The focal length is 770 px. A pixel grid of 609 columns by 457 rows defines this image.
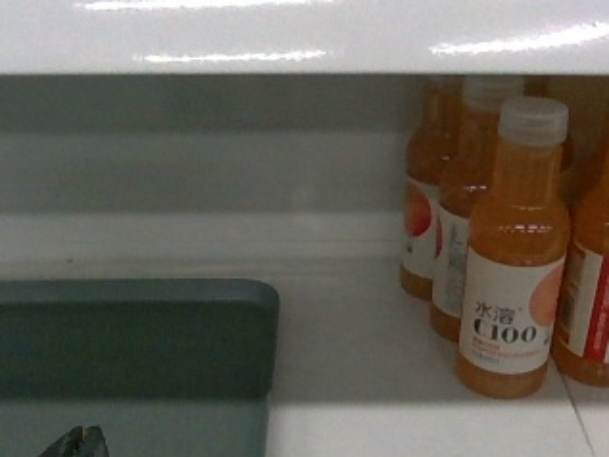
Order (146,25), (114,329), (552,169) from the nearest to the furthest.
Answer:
(146,25) → (552,169) → (114,329)

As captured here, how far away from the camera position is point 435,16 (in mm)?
264

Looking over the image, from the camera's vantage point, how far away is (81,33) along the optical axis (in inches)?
10.30

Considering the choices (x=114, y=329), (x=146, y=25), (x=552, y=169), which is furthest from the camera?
(x=114, y=329)

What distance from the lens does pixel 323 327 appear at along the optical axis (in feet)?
1.935

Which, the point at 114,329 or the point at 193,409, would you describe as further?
the point at 114,329

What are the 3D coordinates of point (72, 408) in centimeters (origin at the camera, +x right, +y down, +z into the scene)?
(-15.0, 11.7, 50.4)

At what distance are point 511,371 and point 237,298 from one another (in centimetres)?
22.5

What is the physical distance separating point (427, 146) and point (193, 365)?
0.767 feet

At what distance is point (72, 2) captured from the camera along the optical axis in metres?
0.259

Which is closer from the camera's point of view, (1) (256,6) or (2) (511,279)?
(1) (256,6)

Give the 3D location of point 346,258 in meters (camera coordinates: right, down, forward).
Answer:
(0.037, 0.027, 0.673)

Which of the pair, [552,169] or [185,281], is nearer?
[552,169]

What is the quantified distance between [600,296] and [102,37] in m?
0.361

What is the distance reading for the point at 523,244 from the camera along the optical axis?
0.462 m

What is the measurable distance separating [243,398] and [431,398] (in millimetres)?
125

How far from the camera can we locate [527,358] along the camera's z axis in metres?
0.492

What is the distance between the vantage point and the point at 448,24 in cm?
26.5

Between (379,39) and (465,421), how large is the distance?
0.990 ft

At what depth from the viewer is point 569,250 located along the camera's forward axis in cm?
49.3

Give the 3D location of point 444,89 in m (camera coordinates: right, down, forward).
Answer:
(0.101, -0.100, 0.561)

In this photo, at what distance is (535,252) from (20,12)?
12.50 inches

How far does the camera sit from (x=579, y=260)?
490 millimetres
